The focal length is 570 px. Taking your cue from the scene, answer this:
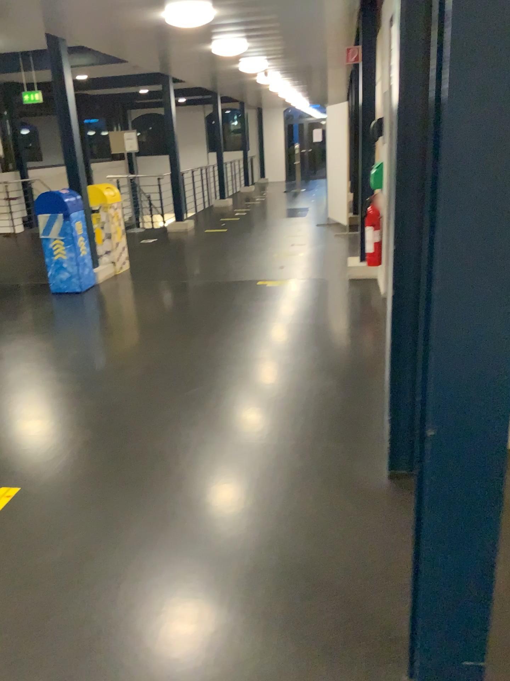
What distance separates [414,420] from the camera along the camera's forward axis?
7.69 ft

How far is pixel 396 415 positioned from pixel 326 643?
99 cm

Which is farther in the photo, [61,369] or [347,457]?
[61,369]

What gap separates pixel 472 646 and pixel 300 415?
1.79 m

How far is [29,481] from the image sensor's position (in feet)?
8.52

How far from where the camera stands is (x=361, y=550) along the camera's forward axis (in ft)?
6.75

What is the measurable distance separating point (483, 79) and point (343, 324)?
3.59 meters

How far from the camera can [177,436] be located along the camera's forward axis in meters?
2.95

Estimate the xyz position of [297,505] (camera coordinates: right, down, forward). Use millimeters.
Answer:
(180, 712, 2338)

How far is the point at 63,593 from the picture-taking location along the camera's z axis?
194cm

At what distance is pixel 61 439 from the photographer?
2963 millimetres

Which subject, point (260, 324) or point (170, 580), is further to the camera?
point (260, 324)

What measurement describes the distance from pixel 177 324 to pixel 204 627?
123 inches

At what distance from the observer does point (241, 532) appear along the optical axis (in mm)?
2193

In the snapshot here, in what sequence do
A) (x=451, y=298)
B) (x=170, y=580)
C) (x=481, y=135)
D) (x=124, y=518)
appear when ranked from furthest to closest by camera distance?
(x=124, y=518), (x=170, y=580), (x=451, y=298), (x=481, y=135)

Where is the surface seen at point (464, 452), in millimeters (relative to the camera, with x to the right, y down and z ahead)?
(443, 250, 1188)

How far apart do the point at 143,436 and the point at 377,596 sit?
152cm

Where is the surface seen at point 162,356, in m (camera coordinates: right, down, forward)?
(-0.66, 0.17, 4.05)

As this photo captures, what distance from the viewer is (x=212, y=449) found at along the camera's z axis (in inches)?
111

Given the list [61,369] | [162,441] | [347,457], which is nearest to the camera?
[347,457]

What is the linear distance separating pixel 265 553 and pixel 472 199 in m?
1.52

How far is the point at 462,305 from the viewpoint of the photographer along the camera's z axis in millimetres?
1090

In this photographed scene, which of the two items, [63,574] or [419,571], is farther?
[63,574]
